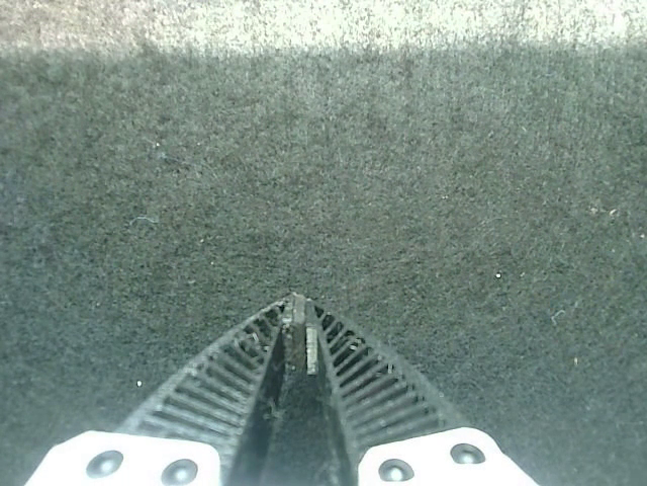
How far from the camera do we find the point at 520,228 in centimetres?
14.8

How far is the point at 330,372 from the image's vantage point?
10.2cm

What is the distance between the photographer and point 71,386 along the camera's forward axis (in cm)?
14.6

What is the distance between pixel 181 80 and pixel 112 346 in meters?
0.09

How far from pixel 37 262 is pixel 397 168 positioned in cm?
12.2

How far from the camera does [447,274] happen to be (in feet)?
0.48

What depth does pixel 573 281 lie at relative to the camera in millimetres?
146

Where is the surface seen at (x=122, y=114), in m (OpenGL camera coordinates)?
(-0.066, 0.041, -0.156)

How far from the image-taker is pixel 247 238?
15.0 cm

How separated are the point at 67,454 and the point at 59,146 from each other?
11.4cm

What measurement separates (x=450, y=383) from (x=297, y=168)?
0.08 metres

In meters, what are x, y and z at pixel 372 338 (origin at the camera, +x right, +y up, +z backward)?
(0.013, -0.025, -0.111)

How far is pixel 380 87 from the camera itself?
0.15 m

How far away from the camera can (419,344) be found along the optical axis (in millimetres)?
145

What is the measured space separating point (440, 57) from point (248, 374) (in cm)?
12.0

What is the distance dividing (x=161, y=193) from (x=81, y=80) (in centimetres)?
4.9

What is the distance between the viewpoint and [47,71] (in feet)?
0.52

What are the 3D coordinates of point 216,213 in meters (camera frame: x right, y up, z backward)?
(-0.033, 0.008, -0.151)
